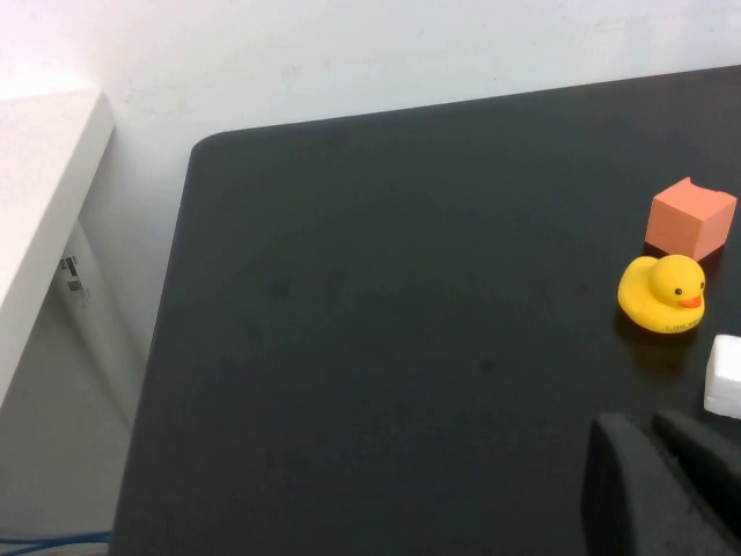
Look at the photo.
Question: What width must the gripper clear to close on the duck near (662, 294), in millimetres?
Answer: roughly 51 millimetres

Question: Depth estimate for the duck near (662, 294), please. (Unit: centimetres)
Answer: Roughly 43.1 centimetres.

